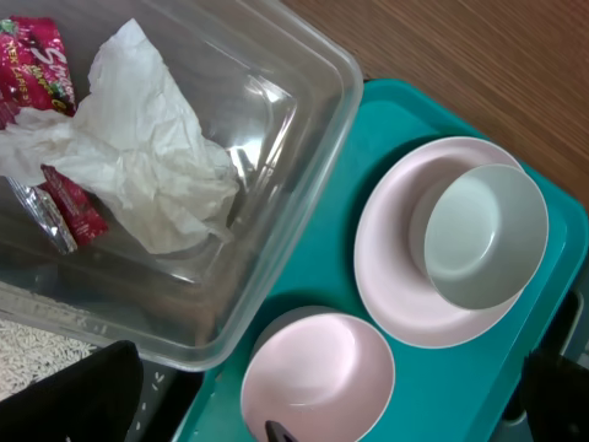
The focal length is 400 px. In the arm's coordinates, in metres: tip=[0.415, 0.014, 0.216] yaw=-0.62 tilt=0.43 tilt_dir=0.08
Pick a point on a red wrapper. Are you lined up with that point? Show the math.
Red wrapper: pixel (14, 62)
Where the gripper would land: (235, 215)
Gap right in the picture: about -0.121 m
Gap up in the picture: about 0.098 m
Picture right, in the arm's axes = (cos(yaw), sin(yaw)) = (cos(-0.62), sin(-0.62)) = (0.814, -0.581)
Picture up, in the arm's axes = (-sin(yaw), cos(yaw)) = (0.581, 0.814)
Move = gap right * picture right + gap up * picture up = -0.121 * (0.814, -0.581) + 0.098 * (0.581, 0.814) = (-0.042, 0.150) m
Goal = tip + move = (0.415, 0.014) + (-0.042, 0.150) = (0.373, 0.164) m
Length of the move = sqrt((-0.042)^2 + 0.150^2) = 0.156 m
Lined up (within 0.02 m)? 0.156 >= 0.02, so no
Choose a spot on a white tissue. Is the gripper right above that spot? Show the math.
White tissue: pixel (138, 147)
Where the gripper would land: (235, 215)
Gap right in the picture: about -0.059 m
Gap up in the picture: about 0.050 m
Picture right, in the arm's axes = (cos(yaw), sin(yaw)) = (cos(-0.62), sin(-0.62)) = (0.814, -0.581)
Picture up, in the arm's axes = (-sin(yaw), cos(yaw)) = (0.581, 0.814)
Move = gap right * picture right + gap up * picture up = -0.059 * (0.814, -0.581) + 0.050 * (0.581, 0.814) = (-0.019, 0.075) m
Goal = tip + move = (0.415, 0.014) + (-0.019, 0.075) = (0.396, 0.089) m
Length of the move = sqrt((-0.019)^2 + 0.075^2) = 0.077 m
Lined up (within 0.02 m)? 0.077 >= 0.02, so no
